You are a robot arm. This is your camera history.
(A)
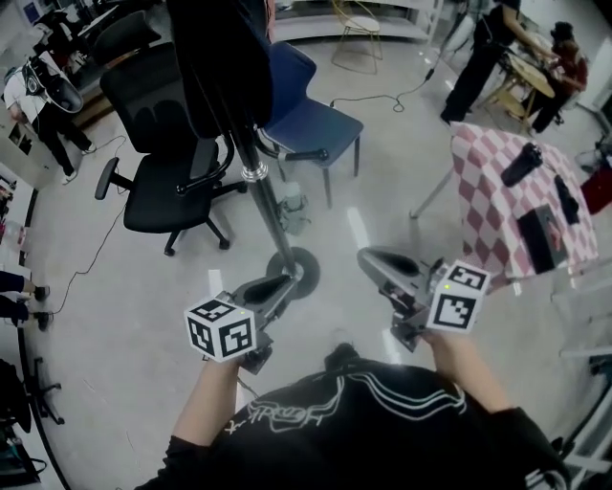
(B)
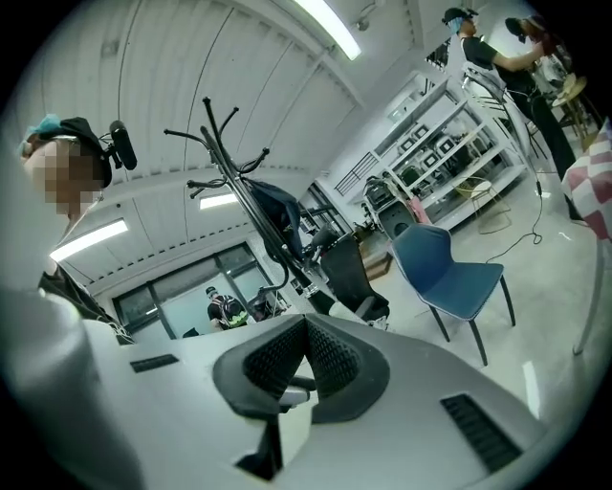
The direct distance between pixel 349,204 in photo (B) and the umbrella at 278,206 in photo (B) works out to 6.81 m.
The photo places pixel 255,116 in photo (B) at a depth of 1.46 m.
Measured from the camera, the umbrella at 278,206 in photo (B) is 0.40 m away.
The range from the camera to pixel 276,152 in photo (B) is 2.27 m.
